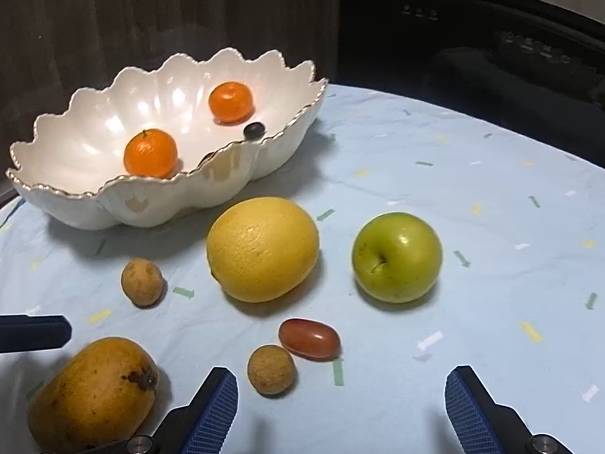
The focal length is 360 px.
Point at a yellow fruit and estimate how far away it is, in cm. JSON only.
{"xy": [262, 245], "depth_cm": 16.5}
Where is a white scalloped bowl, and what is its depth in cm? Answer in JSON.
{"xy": [69, 171], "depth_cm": 25.8}
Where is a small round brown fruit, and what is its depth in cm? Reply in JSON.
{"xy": [141, 280], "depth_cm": 18.0}
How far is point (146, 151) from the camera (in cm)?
24.1
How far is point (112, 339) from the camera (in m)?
0.138
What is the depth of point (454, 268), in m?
0.215
